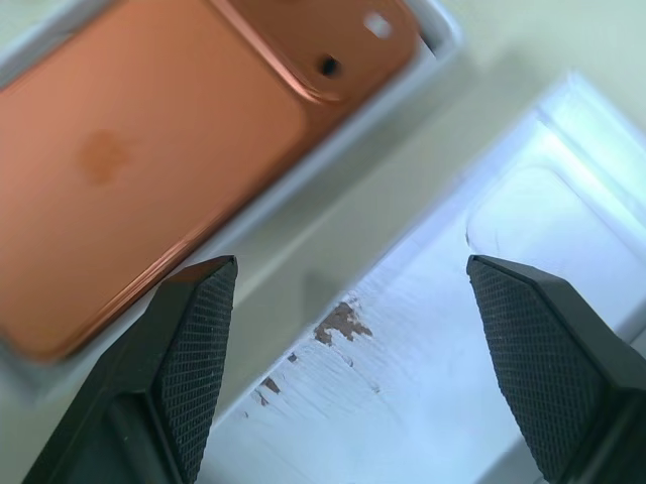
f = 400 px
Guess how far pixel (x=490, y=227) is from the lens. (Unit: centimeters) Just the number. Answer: 14.8
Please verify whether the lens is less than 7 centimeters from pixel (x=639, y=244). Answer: no
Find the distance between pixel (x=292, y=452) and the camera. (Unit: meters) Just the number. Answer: 0.143
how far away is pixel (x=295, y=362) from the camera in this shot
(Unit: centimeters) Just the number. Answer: 14.4
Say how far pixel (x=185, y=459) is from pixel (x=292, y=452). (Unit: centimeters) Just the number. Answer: 8.9
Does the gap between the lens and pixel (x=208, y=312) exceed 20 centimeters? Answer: no
